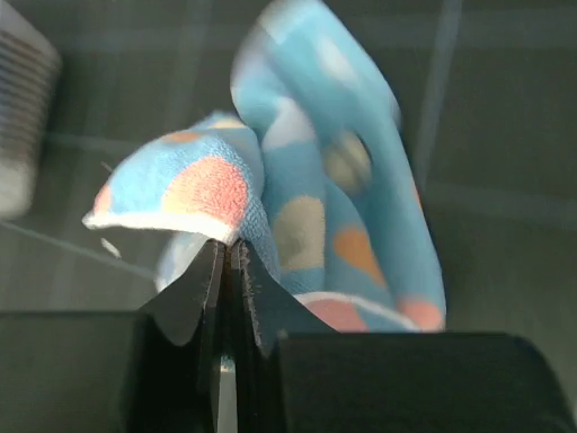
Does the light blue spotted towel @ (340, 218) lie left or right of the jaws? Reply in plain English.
Pretty sure it's right.
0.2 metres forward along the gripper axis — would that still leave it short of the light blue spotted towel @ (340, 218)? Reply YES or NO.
NO
